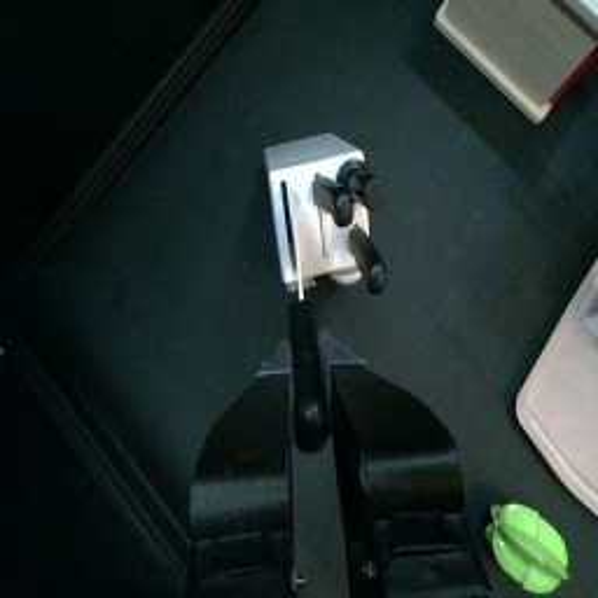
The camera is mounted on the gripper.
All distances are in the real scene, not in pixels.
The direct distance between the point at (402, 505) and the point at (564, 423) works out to 374 mm.
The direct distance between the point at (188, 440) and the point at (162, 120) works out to 260 mm.
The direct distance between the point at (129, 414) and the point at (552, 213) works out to 466 mm.
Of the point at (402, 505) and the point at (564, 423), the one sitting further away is the point at (564, 423).
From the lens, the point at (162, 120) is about 401 mm away.
